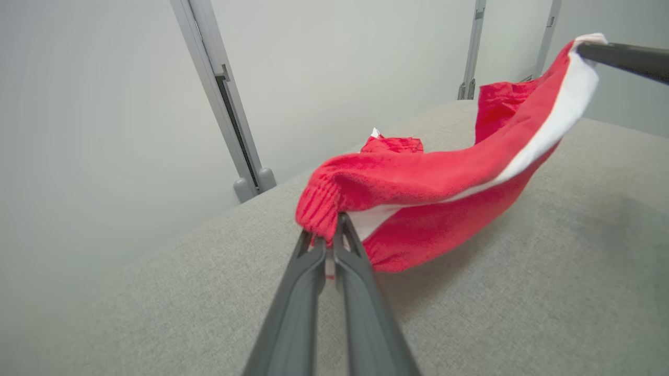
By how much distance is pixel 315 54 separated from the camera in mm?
645

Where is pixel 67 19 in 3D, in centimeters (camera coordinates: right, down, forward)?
(-41.6, -28.5, 36.5)

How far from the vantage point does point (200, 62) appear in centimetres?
50.8

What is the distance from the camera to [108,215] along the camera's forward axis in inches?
20.31

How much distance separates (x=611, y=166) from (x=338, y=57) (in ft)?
2.02

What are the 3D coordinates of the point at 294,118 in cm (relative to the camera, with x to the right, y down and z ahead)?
(-10.7, -22.2, 68.8)

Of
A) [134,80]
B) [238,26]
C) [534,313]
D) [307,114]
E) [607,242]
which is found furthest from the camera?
[307,114]

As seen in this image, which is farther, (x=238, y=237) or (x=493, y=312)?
(x=238, y=237)

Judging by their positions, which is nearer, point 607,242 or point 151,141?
point 607,242

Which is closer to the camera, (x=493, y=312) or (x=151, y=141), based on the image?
(x=493, y=312)

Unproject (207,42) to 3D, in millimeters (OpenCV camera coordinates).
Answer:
(-253, -318, 499)

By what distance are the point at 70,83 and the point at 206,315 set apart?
475 mm

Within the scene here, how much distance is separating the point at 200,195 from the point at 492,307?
2.056 ft

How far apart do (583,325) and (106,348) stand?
15.16 inches

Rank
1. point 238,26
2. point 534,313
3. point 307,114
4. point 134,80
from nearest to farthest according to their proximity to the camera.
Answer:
1. point 534,313
2. point 134,80
3. point 238,26
4. point 307,114

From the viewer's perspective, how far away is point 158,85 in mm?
479

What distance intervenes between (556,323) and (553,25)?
148.2 centimetres

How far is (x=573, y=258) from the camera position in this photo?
0.22 m

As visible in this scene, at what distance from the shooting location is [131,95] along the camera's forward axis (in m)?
0.46

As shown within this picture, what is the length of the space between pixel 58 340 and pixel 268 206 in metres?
0.25

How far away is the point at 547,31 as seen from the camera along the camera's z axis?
109.5cm

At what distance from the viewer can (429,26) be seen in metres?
0.84

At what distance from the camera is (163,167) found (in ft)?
1.78
